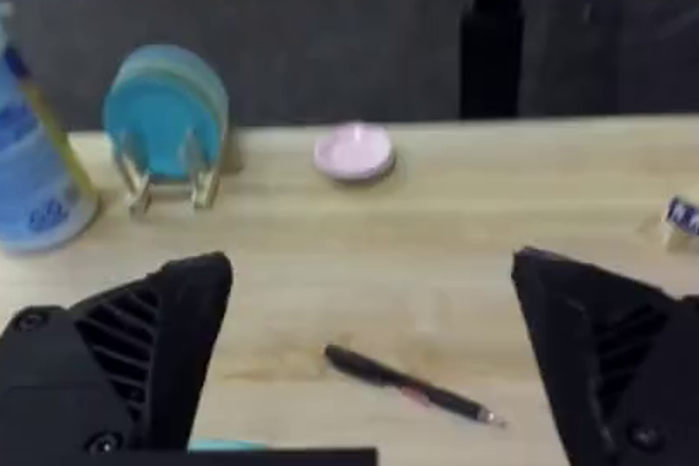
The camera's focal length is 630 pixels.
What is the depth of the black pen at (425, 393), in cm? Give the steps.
True span ≈ 14.3 cm
Opposite edges: (325, 353), (504, 426)
Apparent span = √((504 - 325)² + (426 - 353)²) = 193 px
Distance from the camera = focal length × true span / apparent span = 630 × 14.3 / 193 = 46.7 cm
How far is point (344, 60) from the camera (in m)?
2.377
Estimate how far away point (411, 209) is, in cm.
59.7
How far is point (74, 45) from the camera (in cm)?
267.1
